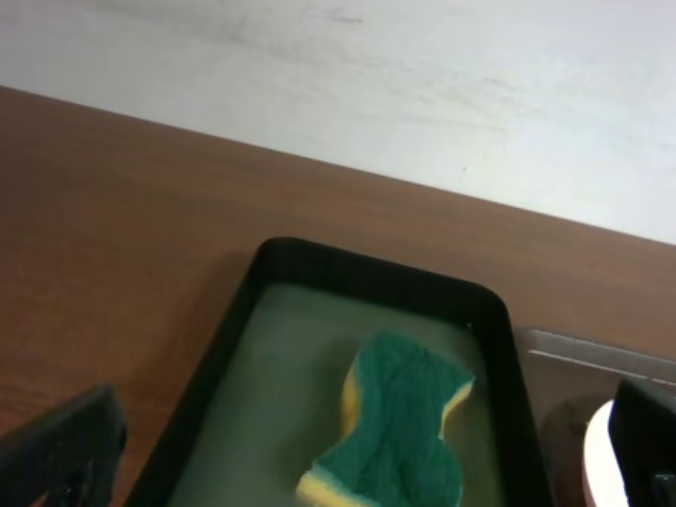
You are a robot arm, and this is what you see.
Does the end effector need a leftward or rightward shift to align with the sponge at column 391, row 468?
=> For the sponge at column 391, row 468, it's right.
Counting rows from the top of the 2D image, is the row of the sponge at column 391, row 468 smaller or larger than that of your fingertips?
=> The row number is larger for the sponge at column 391, row 468.
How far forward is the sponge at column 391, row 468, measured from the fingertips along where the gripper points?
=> Still 95mm.
